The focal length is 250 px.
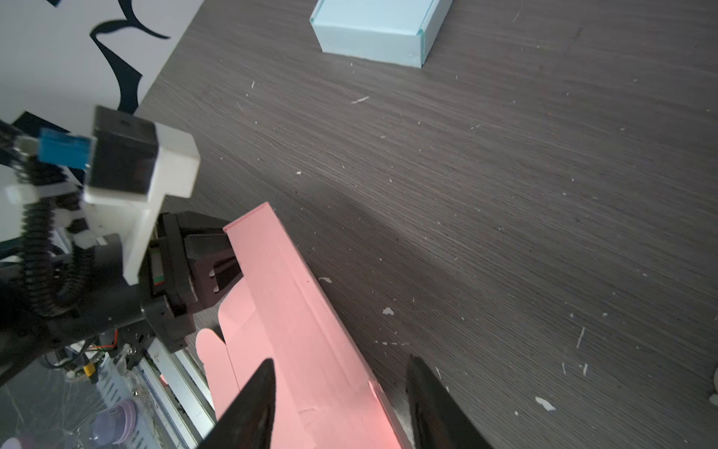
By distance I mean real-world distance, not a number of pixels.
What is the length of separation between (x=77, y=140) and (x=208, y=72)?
397 millimetres

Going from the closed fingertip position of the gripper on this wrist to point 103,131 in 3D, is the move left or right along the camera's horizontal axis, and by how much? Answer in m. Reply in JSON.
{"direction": "left", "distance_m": 0.109}

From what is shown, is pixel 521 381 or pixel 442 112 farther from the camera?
pixel 442 112

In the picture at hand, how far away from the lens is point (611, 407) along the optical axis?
18.5cm

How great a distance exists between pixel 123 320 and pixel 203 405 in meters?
0.187

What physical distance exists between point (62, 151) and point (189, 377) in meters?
0.295

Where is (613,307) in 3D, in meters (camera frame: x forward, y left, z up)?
(0.197, -0.213, -0.059)

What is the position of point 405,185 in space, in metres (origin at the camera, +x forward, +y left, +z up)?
(0.275, -0.069, 0.042)

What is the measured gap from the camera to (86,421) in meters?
0.345

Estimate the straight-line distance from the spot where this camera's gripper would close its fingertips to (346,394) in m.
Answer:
0.042

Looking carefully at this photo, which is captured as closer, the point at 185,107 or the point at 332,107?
the point at 332,107

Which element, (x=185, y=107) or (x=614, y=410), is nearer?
(x=614, y=410)

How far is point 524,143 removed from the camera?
24.4 centimetres

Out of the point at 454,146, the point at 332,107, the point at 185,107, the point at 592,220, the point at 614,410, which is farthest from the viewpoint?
the point at 185,107

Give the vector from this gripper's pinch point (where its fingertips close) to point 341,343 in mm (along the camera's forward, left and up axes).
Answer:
(44, -1, -10)

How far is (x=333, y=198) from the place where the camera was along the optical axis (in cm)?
30.1

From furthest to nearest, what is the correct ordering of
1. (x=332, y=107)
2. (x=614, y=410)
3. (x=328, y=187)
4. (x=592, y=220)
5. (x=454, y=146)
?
(x=332, y=107) > (x=328, y=187) > (x=454, y=146) > (x=592, y=220) > (x=614, y=410)

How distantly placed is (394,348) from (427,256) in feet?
0.295

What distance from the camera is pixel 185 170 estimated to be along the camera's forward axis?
0.469 ft

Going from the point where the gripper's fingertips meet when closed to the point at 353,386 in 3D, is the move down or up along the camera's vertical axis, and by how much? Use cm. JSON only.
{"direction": "down", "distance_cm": 2.5}

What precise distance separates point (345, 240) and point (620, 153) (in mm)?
258

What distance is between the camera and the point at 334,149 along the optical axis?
1.038 ft

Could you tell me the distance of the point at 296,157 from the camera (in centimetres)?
33.3

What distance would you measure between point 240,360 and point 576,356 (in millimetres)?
303

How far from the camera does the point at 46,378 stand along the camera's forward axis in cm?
39.3

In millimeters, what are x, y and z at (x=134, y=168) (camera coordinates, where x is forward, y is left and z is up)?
(129, 107, 28)

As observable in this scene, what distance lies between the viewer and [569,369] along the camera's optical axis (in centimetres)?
19.7
